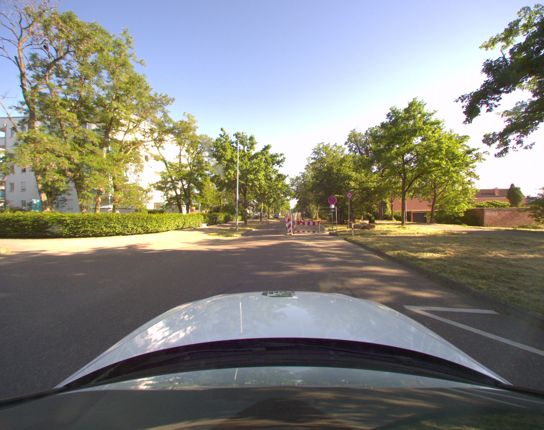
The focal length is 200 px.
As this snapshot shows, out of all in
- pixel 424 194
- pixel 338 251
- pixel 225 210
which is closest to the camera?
pixel 338 251

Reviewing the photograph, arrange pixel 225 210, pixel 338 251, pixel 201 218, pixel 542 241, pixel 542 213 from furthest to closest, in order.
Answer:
pixel 225 210
pixel 201 218
pixel 542 213
pixel 542 241
pixel 338 251

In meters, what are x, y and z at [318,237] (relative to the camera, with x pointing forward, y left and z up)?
(13.73, -2.86, -1.56)

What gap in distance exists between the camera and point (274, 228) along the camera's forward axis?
22.9 m

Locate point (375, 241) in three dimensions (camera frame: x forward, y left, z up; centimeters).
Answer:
(971, -478, -132)

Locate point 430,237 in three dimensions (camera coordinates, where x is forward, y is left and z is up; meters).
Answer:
(11.52, -8.77, -1.30)

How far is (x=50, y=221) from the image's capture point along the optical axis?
1281cm

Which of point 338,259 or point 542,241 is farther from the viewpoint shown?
point 542,241

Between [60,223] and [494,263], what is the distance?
20880 mm

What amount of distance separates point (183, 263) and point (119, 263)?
216 cm

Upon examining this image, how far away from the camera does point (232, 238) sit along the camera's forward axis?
46.8 feet

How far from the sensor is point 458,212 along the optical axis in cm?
2672

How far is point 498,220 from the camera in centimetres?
2301

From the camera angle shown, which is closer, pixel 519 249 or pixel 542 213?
pixel 519 249

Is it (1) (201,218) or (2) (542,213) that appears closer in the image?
(2) (542,213)

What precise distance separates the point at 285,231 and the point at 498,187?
7127cm

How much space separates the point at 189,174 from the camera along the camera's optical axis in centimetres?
2737

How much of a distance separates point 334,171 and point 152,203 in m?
31.8

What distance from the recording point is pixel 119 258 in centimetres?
794

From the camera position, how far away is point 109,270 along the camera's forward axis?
5.94m

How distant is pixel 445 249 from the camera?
7.15 metres

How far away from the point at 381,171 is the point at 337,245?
2432 cm

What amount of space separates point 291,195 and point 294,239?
127ft
